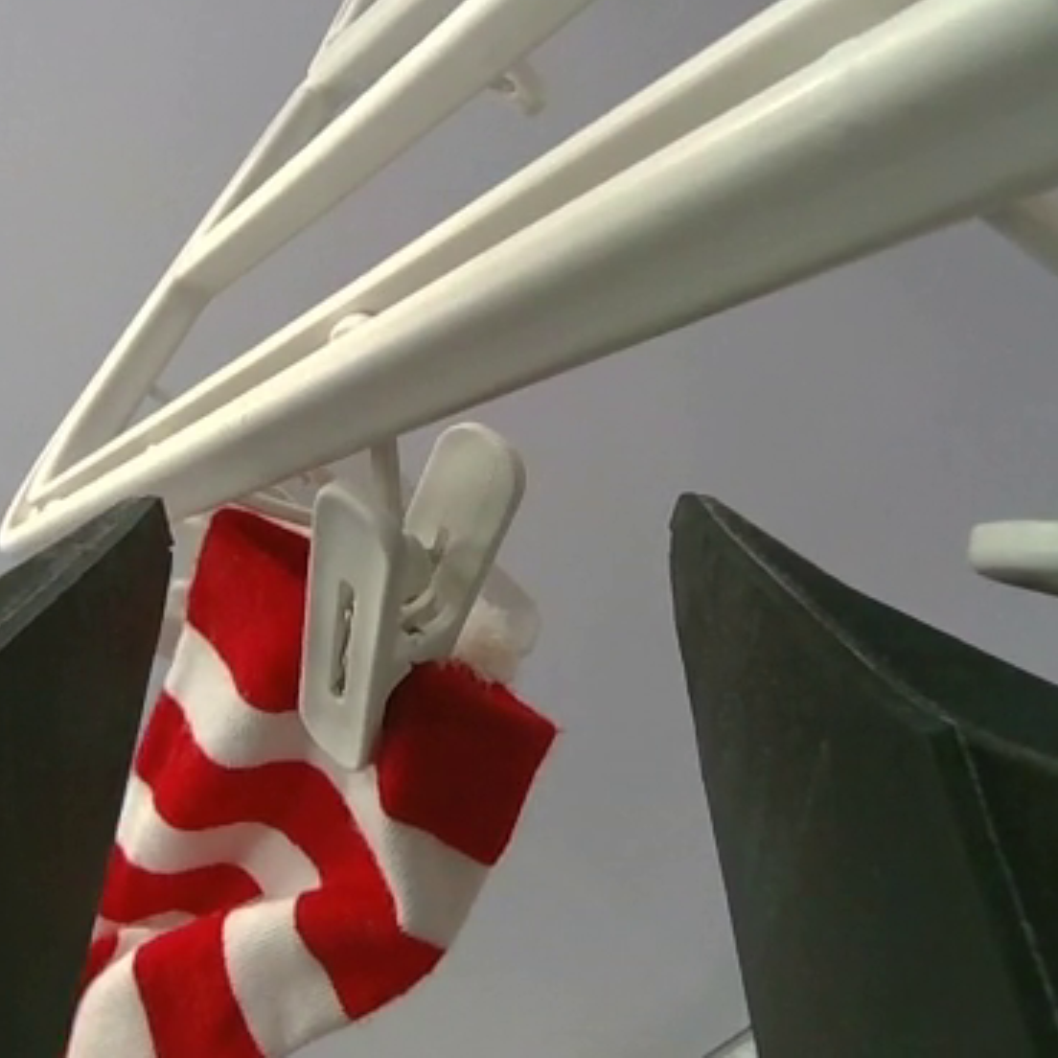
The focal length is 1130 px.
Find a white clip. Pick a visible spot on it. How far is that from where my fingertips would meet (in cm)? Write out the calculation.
Where the fingertips would meet: pixel (416, 526), depth ≈ 14.9 cm
White clip: pixel (398, 582), depth ≈ 15.4 cm
Forward = object depth − fingertip depth = 15.4 − 14.9 = 0.5 cm
Right of the fingertips ≈ -0.2 cm
Down from the fingertips ≈ 0.8 cm
Distance = √(forward² + right² + down²) = √(0.5² + (-0.2)² + 0.8²) = 1.0 cm
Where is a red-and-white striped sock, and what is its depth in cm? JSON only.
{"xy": [288, 886], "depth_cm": 18.1}
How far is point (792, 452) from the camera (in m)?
0.562
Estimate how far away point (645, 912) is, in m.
0.699
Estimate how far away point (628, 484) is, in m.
0.594
